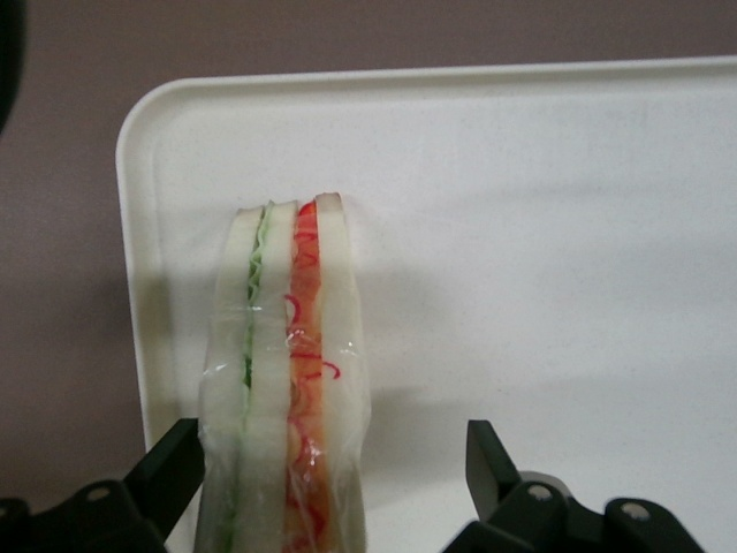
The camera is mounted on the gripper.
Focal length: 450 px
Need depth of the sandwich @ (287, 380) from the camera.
0.139 m

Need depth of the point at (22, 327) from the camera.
0.206 m

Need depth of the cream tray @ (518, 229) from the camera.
0.206 m

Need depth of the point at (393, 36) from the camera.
0.197 m

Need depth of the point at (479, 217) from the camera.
0.205 m

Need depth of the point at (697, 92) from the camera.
0.203 m

